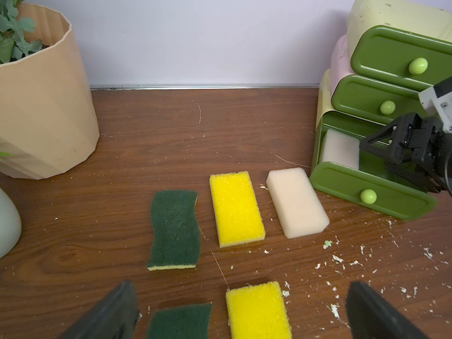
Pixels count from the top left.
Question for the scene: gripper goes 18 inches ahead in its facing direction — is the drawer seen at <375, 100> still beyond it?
nope
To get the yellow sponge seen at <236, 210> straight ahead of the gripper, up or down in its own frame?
down
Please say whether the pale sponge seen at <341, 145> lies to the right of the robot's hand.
yep
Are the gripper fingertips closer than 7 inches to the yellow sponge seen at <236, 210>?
nope
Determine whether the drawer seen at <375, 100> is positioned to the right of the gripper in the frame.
yep
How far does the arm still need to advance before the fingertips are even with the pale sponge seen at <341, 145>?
about 13.8 inches
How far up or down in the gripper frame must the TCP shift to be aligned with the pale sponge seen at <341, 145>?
down by 3.6 inches
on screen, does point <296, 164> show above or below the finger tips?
above
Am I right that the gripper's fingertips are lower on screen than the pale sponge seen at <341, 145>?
yep
